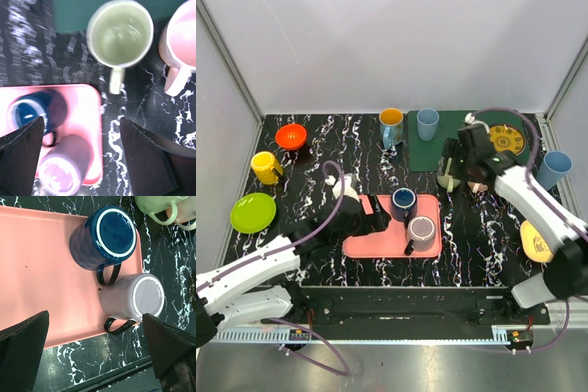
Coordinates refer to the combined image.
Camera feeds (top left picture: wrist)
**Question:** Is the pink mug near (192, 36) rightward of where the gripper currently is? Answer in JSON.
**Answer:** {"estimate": true}

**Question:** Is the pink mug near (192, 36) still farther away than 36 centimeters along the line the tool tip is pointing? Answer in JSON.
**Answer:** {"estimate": false}

